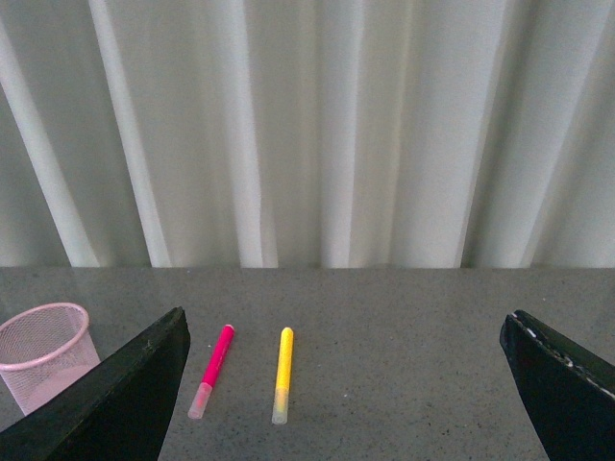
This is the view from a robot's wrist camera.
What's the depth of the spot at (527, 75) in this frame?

52.5 centimetres

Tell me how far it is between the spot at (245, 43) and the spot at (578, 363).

51.0 centimetres

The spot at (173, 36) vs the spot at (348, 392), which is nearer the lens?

The spot at (348, 392)

